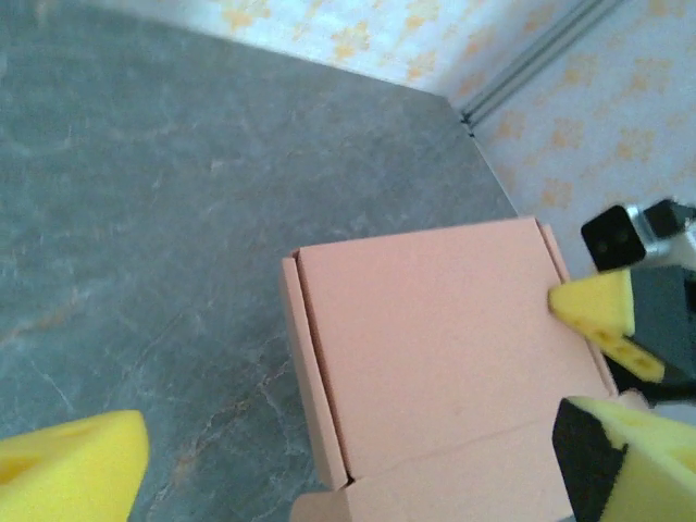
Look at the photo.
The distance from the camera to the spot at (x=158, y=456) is 21 centimeters.
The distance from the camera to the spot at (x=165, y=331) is 24 centimeters.
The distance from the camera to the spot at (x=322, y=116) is 45 centimeters.
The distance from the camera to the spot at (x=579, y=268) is 68 centimeters.
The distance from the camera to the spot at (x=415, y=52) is 56 centimeters.
